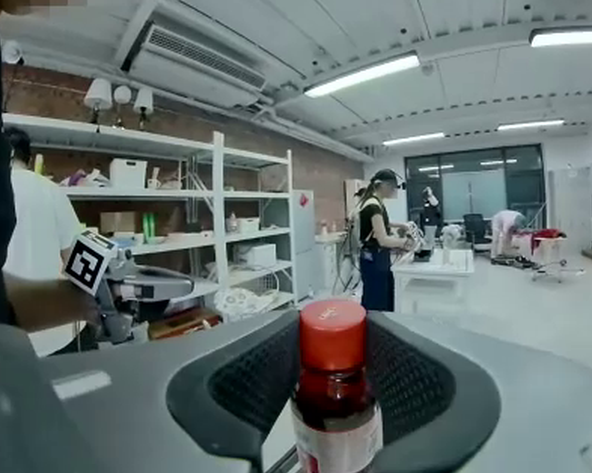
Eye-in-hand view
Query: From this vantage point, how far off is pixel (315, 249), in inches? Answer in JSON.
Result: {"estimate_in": 132.8}
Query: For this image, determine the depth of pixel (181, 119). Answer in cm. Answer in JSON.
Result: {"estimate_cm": 225.9}
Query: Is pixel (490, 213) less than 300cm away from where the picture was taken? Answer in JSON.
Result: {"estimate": false}
